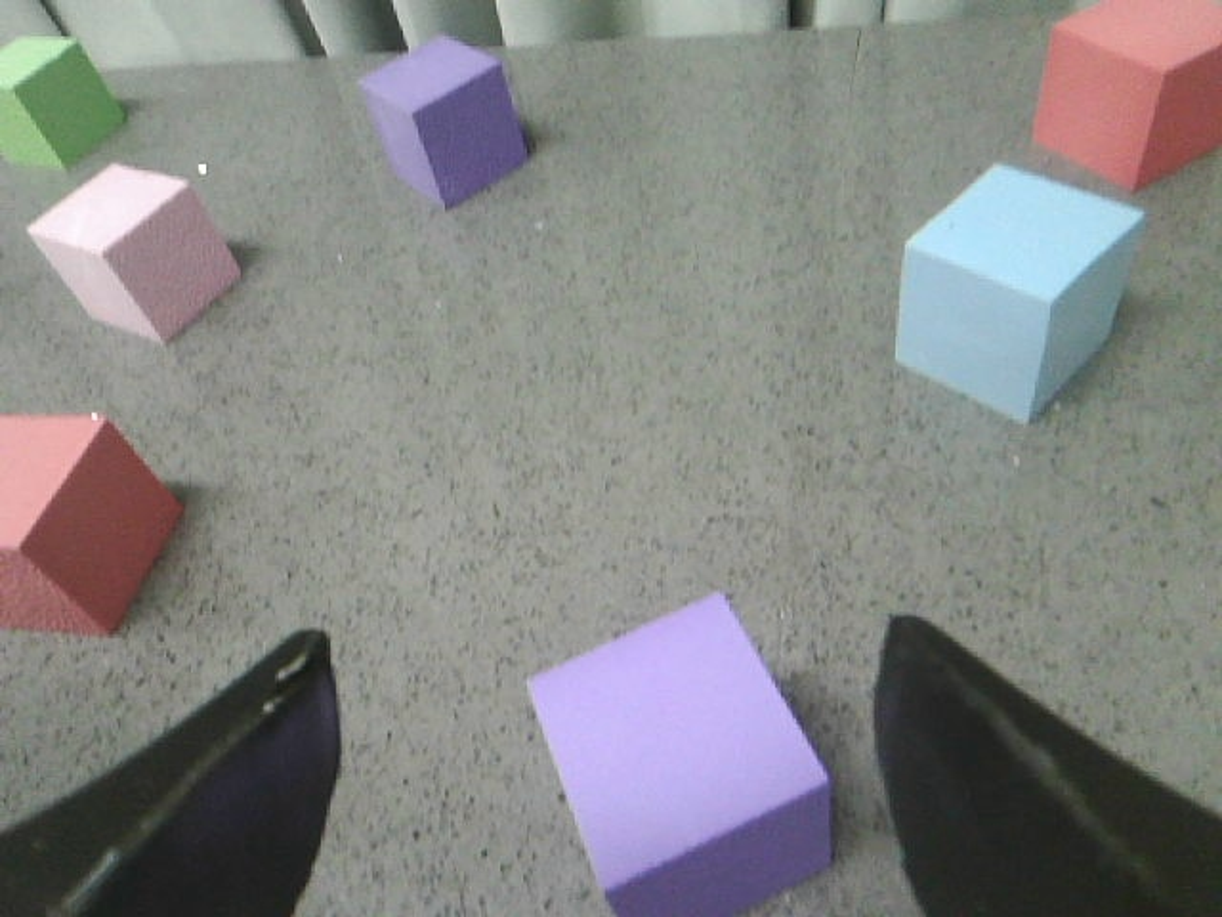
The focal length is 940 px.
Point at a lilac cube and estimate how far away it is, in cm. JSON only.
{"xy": [678, 751], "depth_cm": 23.9}
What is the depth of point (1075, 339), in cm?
35.5
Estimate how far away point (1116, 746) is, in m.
0.28
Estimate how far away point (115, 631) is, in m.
0.37
